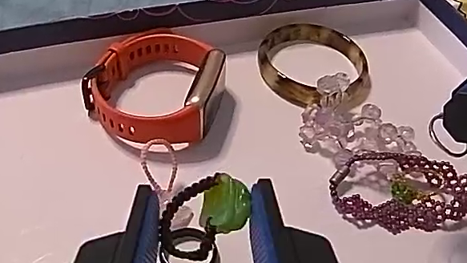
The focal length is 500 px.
> In a horizontally flipped, selfie-style version of this photo, is the orange-strapped smartwatch on the right or left?
[A] left
[B] right
[B] right
> Of two statements, 'the orange-strapped smartwatch is left of the centre' and 'the orange-strapped smartwatch is right of the centre', which is true, the first or the second?
[A] the first
[B] the second
[A] the first
